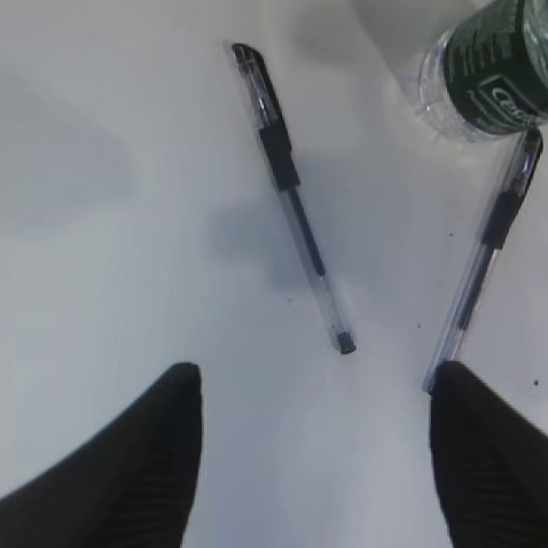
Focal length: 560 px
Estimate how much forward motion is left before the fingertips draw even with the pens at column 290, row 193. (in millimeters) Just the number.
157
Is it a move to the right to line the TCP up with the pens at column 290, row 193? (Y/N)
N
